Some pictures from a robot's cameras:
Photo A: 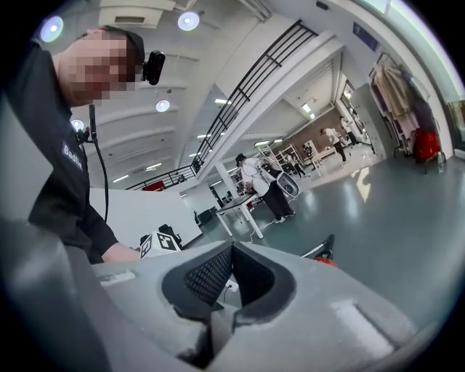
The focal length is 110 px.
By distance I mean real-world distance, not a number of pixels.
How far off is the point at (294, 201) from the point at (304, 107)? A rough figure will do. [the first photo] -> 325 centimetres
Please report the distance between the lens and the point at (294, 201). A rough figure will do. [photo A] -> 245 centimetres
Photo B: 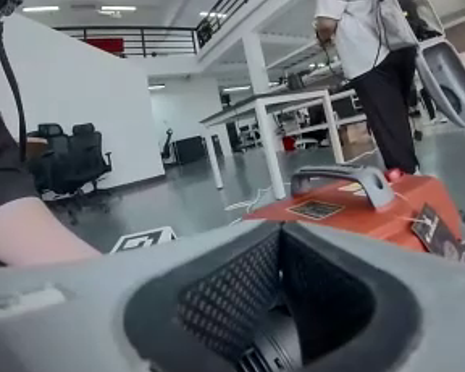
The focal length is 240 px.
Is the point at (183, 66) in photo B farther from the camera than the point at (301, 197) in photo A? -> Yes
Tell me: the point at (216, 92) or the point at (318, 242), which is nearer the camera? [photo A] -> The point at (318, 242)
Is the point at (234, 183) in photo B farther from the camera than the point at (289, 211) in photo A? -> Yes
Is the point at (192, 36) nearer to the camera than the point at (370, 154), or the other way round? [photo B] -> The point at (370, 154)
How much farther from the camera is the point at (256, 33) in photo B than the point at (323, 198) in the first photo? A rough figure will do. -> 213 centimetres
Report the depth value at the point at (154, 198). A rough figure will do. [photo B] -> 295 centimetres
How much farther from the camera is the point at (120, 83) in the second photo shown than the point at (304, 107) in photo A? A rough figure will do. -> 102 centimetres
